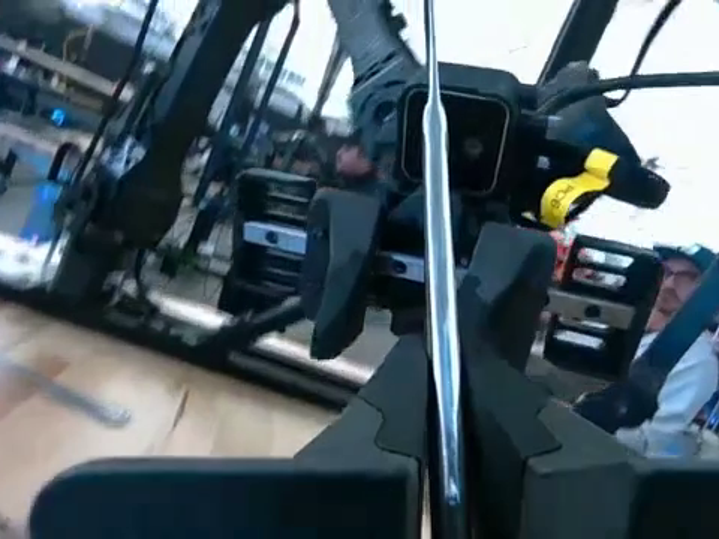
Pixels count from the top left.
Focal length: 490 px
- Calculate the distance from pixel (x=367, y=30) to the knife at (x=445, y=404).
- 12.7in
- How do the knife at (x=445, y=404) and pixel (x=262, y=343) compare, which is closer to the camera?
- the knife at (x=445, y=404)
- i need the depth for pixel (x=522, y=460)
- 2.2in
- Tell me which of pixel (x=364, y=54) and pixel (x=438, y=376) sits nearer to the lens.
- pixel (x=438, y=376)
